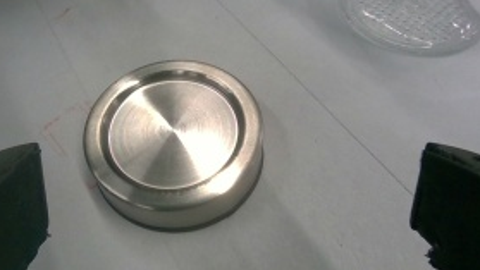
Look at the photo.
For a two-finger grasp, how wide is the metal lid at (172, 138)?
6.8 cm

Depth to the metal lid at (172, 138), please.
14.7 cm

